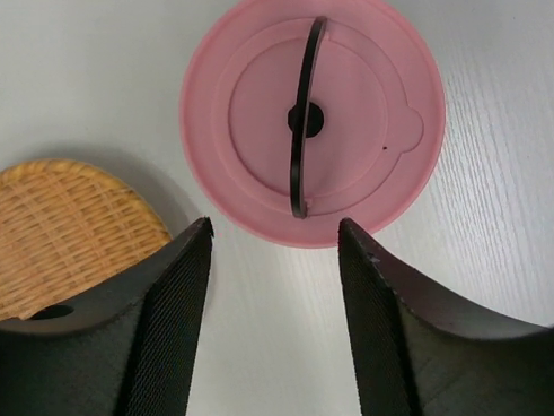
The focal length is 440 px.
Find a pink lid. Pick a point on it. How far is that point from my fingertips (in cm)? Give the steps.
Where the fingertips would meet: pixel (272, 224), depth ≈ 14.9 cm
Pink lid: pixel (397, 103), depth ≈ 20.6 cm
Forward = object depth - fingertip depth = 20.6 - 14.9 = 5.7 cm
Right of the fingertips ≈ 5.7 cm
Down from the fingertips ≈ -4.9 cm
Total distance = √(forward² + right² + down²) = √(5.7² + 5.7² + (-4.9)²) = 9.4 cm
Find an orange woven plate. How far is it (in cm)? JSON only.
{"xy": [51, 227], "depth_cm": 29.9}
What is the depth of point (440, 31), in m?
0.250
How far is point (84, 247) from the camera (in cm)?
30.1
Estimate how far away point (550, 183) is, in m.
0.256
